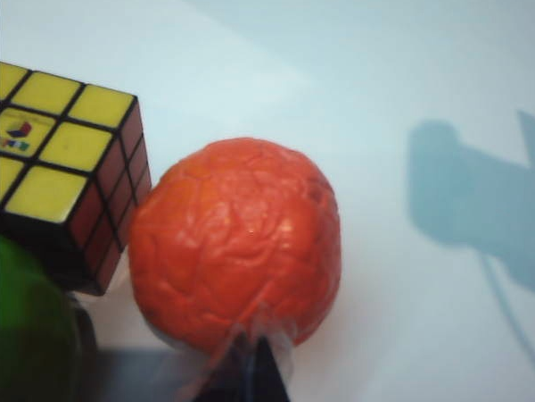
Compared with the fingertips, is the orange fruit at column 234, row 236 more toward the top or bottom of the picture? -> top
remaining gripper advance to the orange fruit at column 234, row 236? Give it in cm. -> 2.6
